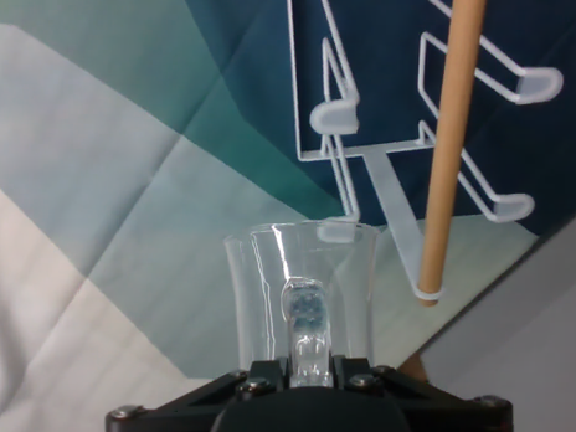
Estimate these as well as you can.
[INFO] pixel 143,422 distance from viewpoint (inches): 5
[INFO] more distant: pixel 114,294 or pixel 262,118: pixel 114,294
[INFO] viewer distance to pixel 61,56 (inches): 17
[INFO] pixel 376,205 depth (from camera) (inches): 21
